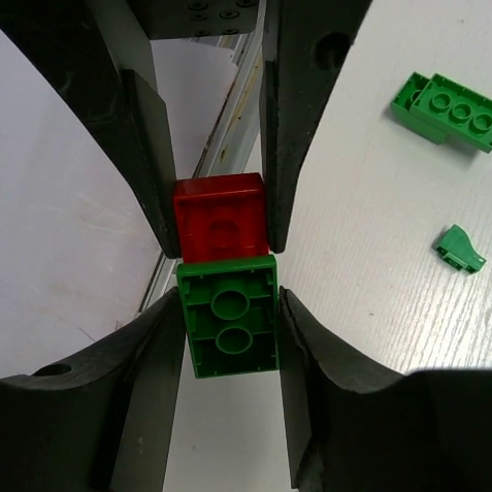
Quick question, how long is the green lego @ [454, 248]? around 3.3 cm
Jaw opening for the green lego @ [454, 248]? Best guess: 2.0 cm.
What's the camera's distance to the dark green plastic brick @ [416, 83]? Somewhere near 30.9 cm.
